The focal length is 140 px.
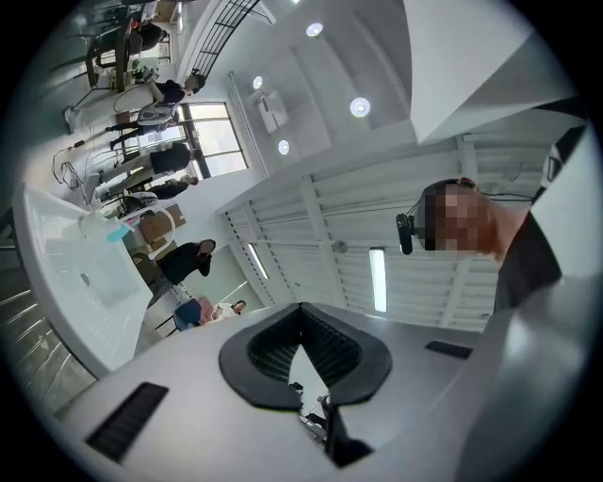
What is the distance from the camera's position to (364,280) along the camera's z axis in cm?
224.1

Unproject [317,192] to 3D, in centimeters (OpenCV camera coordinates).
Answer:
(26.1, -65.2, 202.4)

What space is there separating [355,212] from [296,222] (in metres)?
1.138

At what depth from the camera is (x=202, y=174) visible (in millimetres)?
4083

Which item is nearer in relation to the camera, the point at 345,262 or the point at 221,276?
the point at 345,262

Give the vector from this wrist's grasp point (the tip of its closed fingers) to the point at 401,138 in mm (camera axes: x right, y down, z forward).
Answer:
(879, -904, 817)

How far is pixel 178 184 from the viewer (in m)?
2.306

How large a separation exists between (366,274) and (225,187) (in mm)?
4962

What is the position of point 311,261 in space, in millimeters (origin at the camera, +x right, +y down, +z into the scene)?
(248, 501, 2876)

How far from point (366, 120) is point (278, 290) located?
613.2cm

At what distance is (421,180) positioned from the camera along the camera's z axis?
3.784 ft

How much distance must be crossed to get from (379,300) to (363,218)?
120.9cm

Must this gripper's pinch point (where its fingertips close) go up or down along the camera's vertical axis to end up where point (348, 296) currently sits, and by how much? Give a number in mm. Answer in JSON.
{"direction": "down", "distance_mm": 1150}

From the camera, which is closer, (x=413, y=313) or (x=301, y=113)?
(x=413, y=313)

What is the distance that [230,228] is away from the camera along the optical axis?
15.465ft

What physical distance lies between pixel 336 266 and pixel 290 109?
5750 millimetres

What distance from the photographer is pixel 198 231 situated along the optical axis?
3.915 metres

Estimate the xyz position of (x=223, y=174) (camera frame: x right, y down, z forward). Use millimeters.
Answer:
(-2663, -2203, 4455)

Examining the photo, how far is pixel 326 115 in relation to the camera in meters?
3.824

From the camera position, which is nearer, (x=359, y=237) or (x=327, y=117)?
(x=359, y=237)

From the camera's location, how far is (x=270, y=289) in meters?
5.171

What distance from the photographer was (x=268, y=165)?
5.214 meters

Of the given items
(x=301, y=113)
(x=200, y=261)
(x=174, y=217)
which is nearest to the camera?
(x=200, y=261)

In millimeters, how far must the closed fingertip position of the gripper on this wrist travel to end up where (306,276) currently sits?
3279

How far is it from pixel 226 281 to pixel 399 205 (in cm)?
549.5

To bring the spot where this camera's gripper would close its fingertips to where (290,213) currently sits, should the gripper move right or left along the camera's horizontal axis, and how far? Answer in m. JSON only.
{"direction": "left", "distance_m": 0.166}

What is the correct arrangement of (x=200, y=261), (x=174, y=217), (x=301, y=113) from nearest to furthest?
(x=200, y=261) → (x=174, y=217) → (x=301, y=113)
